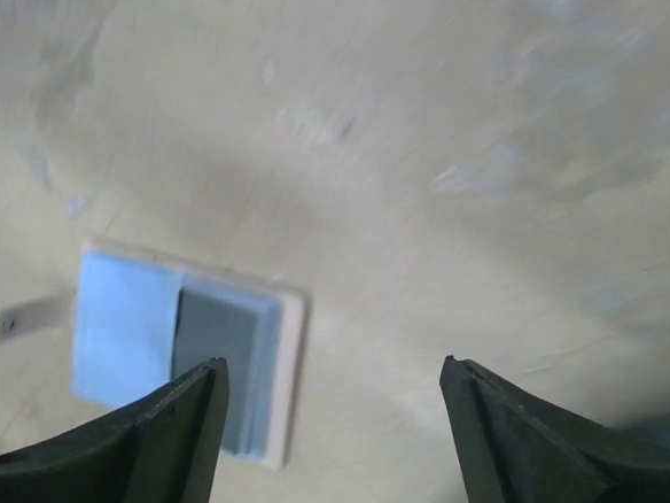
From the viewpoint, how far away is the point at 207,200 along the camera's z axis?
0.29 meters

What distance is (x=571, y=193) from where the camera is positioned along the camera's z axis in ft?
0.71

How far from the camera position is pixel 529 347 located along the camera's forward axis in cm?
22.8

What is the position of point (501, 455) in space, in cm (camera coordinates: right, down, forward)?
(3.5, 4.3, 10.3)

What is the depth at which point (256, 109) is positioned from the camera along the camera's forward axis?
0.27 metres

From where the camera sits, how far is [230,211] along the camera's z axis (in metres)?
0.28

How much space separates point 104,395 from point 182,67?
215 mm

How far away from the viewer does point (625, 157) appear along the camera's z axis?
20.6 centimetres

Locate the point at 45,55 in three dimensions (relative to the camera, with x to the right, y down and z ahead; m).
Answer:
(-0.185, -0.125, 0.321)

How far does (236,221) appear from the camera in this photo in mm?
280

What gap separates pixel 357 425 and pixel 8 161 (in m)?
0.29

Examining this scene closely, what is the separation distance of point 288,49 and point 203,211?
0.10 meters

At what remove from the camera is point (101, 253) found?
0.32 meters

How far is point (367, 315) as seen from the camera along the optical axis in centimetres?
25.6

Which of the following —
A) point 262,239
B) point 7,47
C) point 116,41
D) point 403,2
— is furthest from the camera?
point 7,47

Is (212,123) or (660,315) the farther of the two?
(212,123)

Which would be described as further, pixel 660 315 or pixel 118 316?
pixel 118 316

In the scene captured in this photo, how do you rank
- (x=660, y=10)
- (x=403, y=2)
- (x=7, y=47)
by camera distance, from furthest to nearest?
(x=7, y=47) → (x=403, y=2) → (x=660, y=10)

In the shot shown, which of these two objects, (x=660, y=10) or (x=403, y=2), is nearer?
(x=660, y=10)

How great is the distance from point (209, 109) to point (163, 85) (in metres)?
0.04

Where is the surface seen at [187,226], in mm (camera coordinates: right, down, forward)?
(-86, -14, 293)

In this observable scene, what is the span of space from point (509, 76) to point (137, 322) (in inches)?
9.94

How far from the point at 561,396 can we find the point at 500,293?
54 millimetres
